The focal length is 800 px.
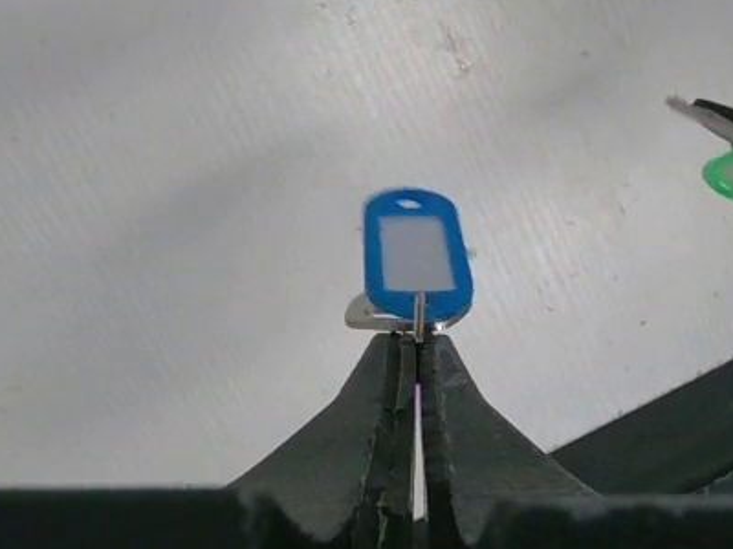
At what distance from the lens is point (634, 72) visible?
0.347 meters

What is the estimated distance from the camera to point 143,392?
36.3 cm

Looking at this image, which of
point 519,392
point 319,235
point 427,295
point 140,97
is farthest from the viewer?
point 519,392

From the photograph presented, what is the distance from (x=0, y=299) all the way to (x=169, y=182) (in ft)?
0.283

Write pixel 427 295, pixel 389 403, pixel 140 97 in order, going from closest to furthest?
1. pixel 389 403
2. pixel 427 295
3. pixel 140 97

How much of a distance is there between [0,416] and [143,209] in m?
0.111

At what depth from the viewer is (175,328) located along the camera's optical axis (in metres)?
0.356

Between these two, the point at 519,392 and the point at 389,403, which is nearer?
the point at 389,403

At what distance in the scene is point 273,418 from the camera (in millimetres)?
372

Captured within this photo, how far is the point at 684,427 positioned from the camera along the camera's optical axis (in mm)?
398

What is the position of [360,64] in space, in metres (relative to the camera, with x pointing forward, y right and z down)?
(0.335, -0.002, -0.089)

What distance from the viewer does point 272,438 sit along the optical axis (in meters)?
0.375

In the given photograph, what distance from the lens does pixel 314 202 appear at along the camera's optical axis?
0.348 metres

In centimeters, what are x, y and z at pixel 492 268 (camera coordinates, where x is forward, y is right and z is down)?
(36.4, 5.8, -0.3)

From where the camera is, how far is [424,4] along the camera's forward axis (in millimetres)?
331

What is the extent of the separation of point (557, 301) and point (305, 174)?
0.433 ft

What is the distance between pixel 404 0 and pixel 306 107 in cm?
6.0

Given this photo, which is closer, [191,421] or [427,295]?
[427,295]

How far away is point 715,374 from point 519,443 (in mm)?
342

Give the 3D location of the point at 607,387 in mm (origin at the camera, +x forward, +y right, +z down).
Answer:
(387, 119, 55)

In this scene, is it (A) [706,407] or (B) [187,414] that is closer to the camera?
(B) [187,414]

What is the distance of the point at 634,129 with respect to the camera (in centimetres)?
35.4

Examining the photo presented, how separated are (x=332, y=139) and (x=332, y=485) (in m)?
0.274
